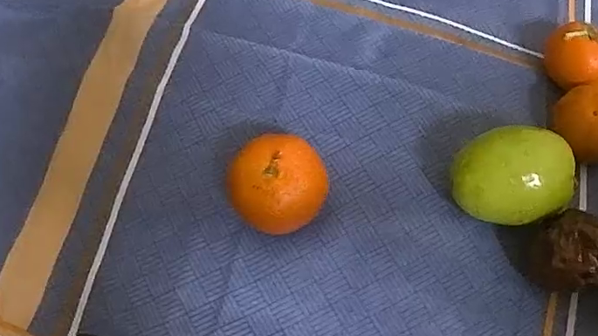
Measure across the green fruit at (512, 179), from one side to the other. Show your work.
Actual span: about 3.7 cm
Edges: (512, 126), (512, 224)
Span in the image = 224 - 126 = 98 px
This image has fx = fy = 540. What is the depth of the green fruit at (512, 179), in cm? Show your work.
Distance = focal length * actual span / span in the image = 540 * 3.7 / 98 = 20.4 cm
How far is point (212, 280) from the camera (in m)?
0.21
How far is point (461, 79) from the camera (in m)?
0.24
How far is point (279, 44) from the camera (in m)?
0.25
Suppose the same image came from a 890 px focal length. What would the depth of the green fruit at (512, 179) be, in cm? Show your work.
Distance = focal length * actual span / span in the image = 890 * 3.7 / 98 = 33.6 cm
